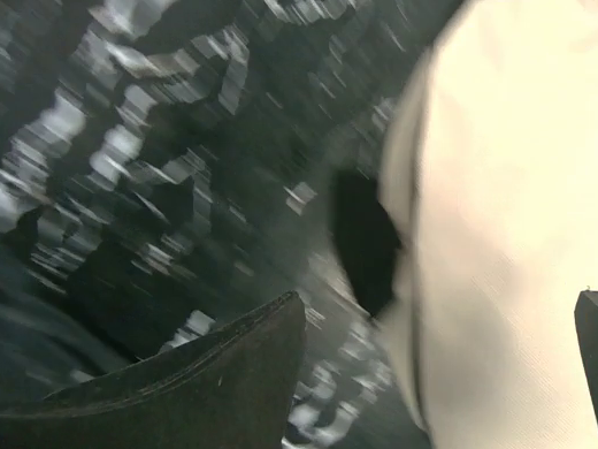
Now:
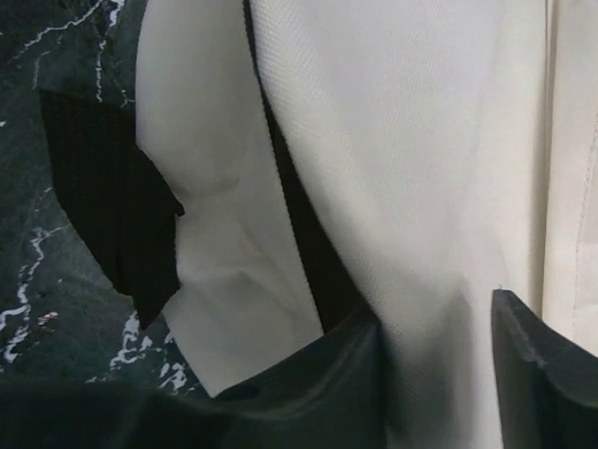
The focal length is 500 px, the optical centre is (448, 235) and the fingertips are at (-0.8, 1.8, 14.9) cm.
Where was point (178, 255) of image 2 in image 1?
[395, 276]
